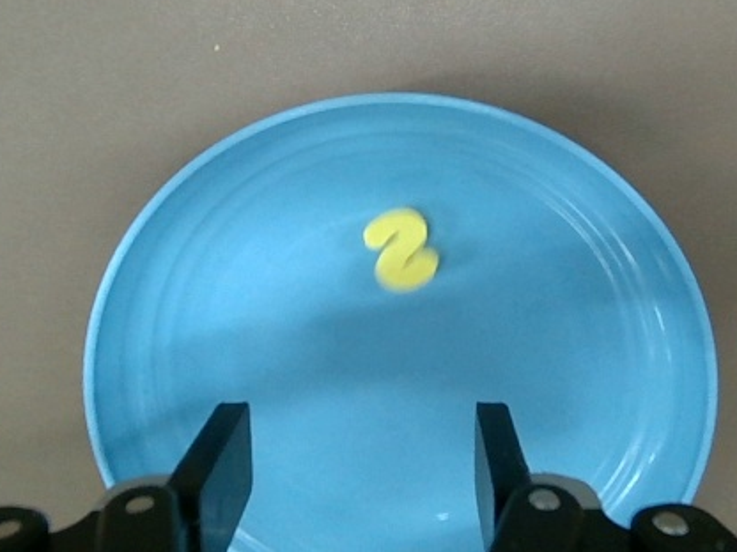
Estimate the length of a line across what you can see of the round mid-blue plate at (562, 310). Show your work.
True size ≈ 19.0 cm
Edges: (87, 344), (713, 344)
Apparent size = 713 − 87 = 626 px
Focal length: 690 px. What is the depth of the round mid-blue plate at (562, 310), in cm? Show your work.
Depth = focal length × true size / apparent size = 690 × 19.0 / 626 = 20.9 cm
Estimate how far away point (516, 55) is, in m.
0.213
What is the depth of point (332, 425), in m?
0.234
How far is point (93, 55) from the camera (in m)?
0.217
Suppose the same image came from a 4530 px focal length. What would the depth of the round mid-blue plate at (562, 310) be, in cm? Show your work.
Depth = focal length × true size / apparent size = 4530 × 19.0 / 626 = 137.5 cm
